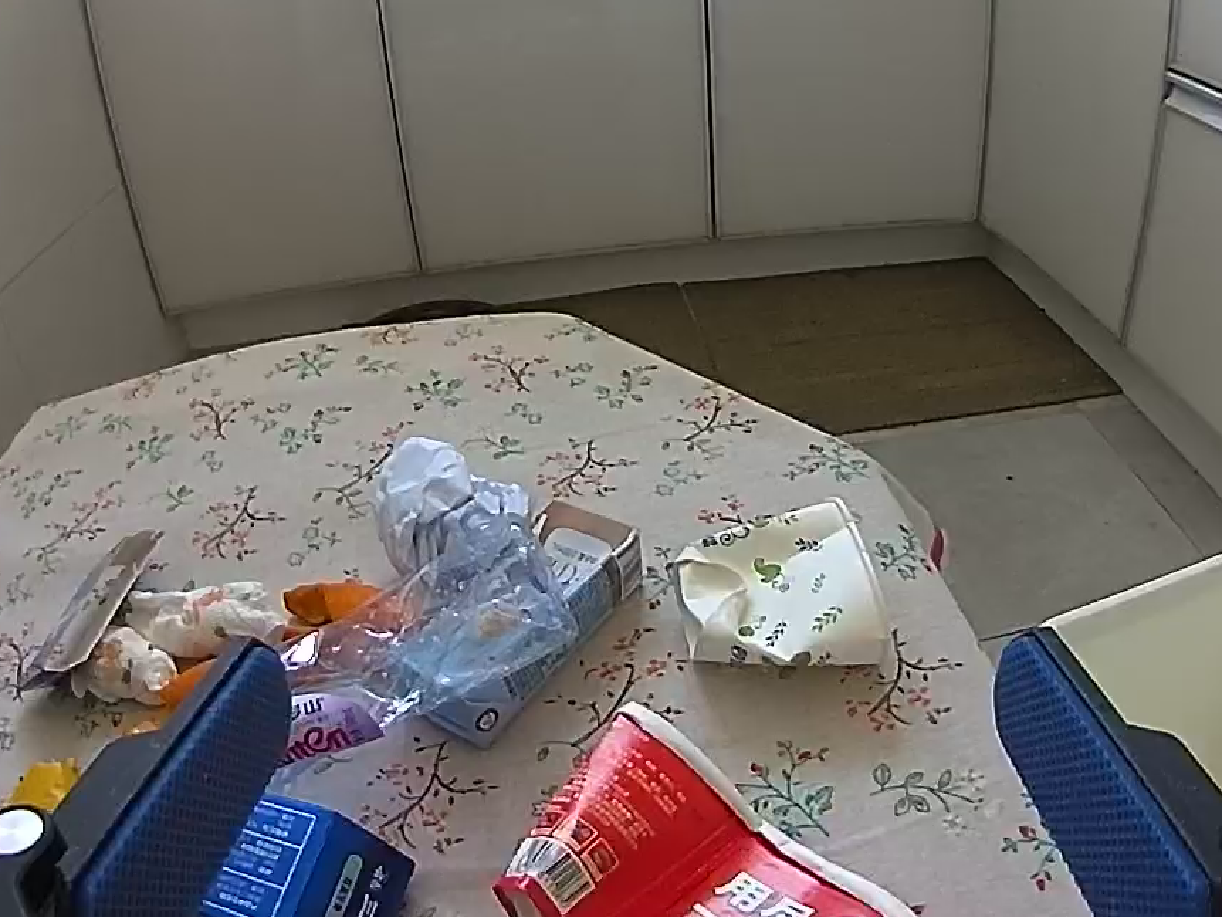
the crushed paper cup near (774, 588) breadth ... 8.3 centimetres
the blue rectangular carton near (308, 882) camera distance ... 24.5 centimetres
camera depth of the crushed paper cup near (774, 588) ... 37.0 centimetres
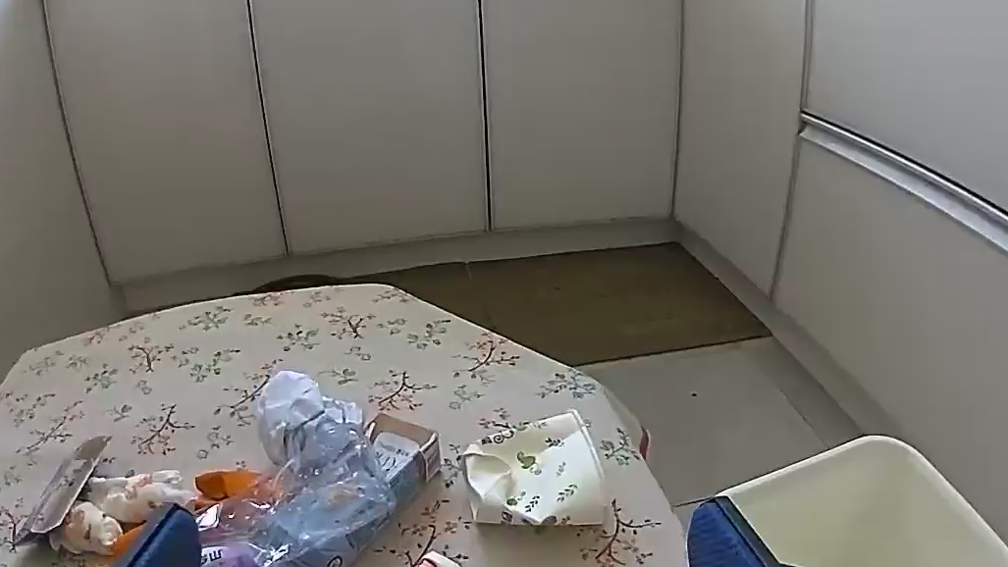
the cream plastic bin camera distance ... 40.0 centimetres
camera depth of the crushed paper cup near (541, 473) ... 36.7 centimetres
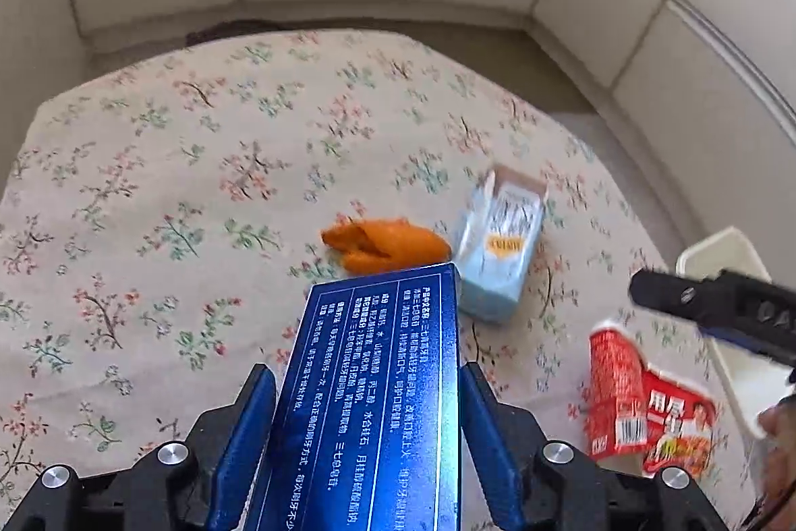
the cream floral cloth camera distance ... 26.8 centimetres
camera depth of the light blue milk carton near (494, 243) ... 28.0 centimetres
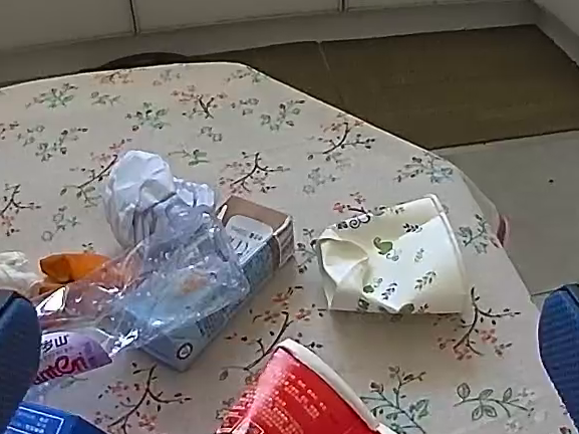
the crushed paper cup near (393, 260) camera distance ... 36.5 centimetres
